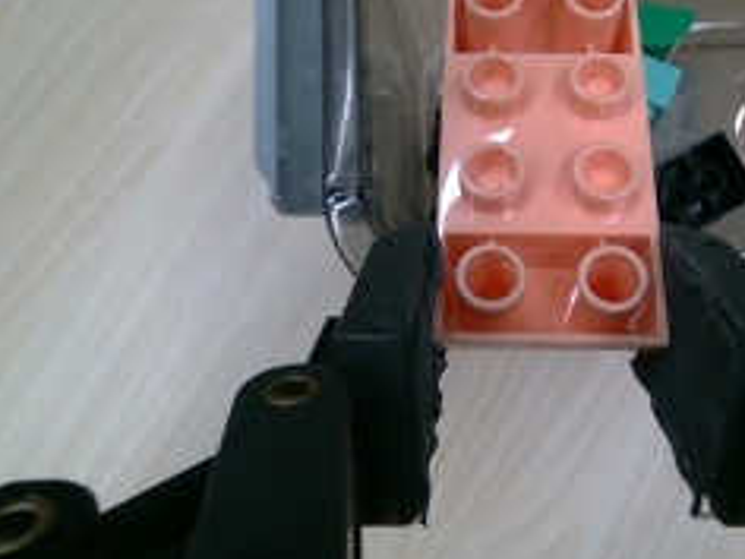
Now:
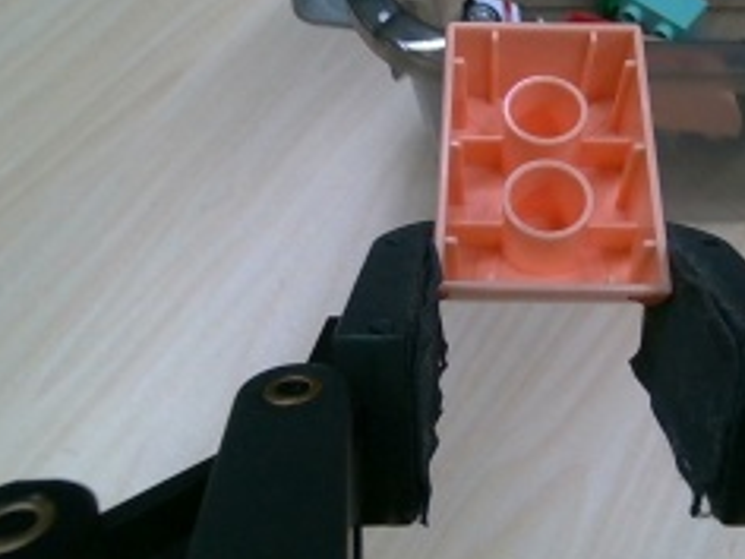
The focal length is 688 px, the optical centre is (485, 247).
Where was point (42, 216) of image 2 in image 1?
[47, 319]
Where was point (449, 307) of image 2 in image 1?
[449, 390]
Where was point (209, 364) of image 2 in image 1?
hidden
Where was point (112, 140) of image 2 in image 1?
[101, 232]
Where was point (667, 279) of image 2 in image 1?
on the gripper
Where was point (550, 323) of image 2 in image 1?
[544, 399]
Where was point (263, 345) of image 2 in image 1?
hidden
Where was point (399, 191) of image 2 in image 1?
hidden
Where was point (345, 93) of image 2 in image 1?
hidden
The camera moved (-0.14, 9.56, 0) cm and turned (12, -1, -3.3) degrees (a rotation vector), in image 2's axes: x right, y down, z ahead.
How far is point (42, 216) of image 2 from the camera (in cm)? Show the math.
In image 1: (47, 319)
Lens distortion: small
Corrected for the turn = (47, 319) rotated by (-12, 1, 3.3) degrees = (38, 442)
Shift in y = 442 - 216 = 226 px
Pixels from centre = 442 - 247 = 195 px
Depth = (focal length * move down - pixels from centre * move ahead) / shift = (688 * 9.56 - 195 * 0) / 226 = (6577.28 - 0) / 226 = 6577.28 / 226 = 29.1 cm
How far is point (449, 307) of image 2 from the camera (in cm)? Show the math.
In image 1: (449, 390)
Lens distortion: small
Corrected for the turn = (449, 390) rotated by (-12, 1, 3.3) degrees = (446, 547)
Shift in y = 547 - 307 = 240 px
Pixels from centre = 547 - 247 = 300 px
Depth = (focal length * move down - pixels from centre * move ahead) / shift = (688 * 9.56 - 300 * 0) / 240 = (6577.28 - 0) / 240 = 6577.28 / 240 = 27.4 cm
